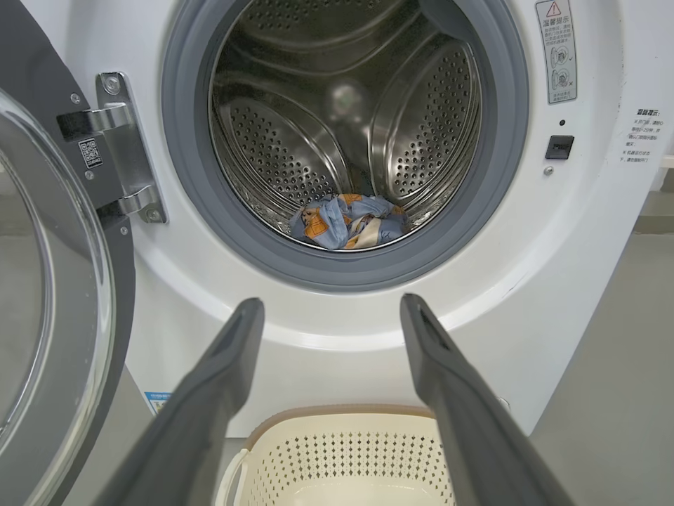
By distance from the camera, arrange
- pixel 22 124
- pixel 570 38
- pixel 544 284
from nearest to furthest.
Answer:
pixel 22 124, pixel 570 38, pixel 544 284

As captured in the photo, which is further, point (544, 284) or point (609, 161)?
point (544, 284)

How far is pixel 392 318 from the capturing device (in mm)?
413

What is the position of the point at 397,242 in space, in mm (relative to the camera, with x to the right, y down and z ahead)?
(68, -11, 393)

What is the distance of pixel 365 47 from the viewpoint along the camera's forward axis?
53.1 centimetres

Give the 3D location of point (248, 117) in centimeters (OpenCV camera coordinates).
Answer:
(-15.5, -23.5, 58.9)

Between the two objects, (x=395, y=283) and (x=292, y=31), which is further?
(x=292, y=31)

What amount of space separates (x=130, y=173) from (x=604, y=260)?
468 mm

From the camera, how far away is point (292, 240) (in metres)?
0.42

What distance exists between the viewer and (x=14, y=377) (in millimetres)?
219

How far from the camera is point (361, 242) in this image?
0.49 m

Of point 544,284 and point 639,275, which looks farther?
point 639,275

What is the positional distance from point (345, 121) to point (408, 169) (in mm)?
146

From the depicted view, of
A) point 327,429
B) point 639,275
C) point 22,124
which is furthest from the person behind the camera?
point 639,275

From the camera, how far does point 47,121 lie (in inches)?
8.69

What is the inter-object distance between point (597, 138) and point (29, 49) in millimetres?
430

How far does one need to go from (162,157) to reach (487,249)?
334 mm

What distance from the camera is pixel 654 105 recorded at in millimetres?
266

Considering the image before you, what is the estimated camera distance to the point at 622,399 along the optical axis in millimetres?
589

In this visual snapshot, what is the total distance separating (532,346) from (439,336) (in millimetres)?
402

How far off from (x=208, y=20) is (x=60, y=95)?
11.8 cm

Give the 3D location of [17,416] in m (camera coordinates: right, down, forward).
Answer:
(-0.210, 0.107, 0.219)

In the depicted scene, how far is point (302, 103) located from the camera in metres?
0.60
